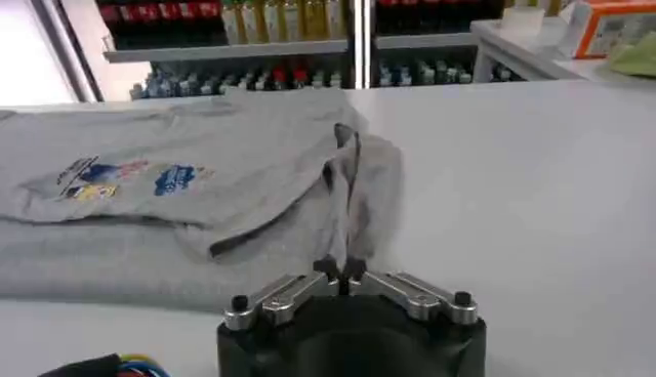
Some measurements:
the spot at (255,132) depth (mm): 422
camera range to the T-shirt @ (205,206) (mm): 292
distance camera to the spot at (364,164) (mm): 335
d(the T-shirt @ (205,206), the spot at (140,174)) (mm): 110
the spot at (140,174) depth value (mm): 349
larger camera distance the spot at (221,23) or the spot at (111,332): spot at (221,23)
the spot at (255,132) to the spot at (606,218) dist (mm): 363
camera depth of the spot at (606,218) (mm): 271
